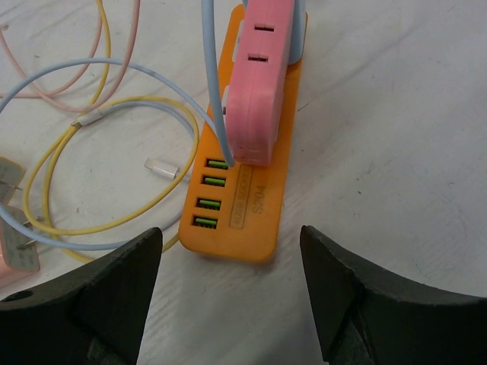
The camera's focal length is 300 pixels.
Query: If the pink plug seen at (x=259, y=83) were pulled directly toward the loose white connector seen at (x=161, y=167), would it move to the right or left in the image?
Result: left
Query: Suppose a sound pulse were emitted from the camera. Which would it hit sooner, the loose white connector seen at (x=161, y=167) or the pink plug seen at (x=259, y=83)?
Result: the pink plug
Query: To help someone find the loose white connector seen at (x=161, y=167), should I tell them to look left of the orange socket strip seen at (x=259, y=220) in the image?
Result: yes
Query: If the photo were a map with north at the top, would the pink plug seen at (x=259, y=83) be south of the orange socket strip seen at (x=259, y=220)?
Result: no
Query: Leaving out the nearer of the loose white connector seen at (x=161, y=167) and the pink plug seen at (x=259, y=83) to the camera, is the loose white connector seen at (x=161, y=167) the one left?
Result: yes
